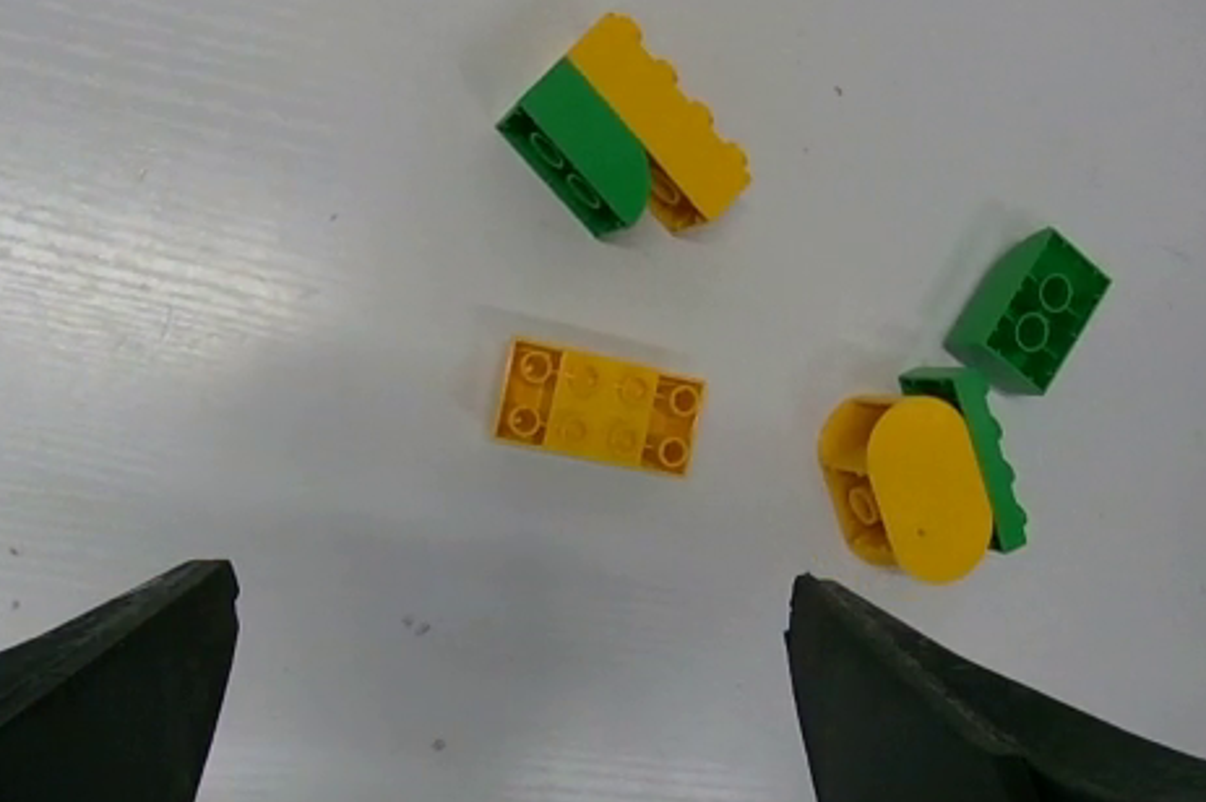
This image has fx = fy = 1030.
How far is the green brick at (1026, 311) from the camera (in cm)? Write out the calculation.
Real span ≈ 3.8 cm
Edges: (977, 282), (1076, 341)
Span in pixels = √((1076 - 977)² + (341 - 282)²) = 115 px
Distance = focal length × real span / span in pixels = 1030 × 3.8 / 115 = 34.0 cm
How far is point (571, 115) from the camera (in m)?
0.28
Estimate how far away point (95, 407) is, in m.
0.29
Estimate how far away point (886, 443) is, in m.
0.32
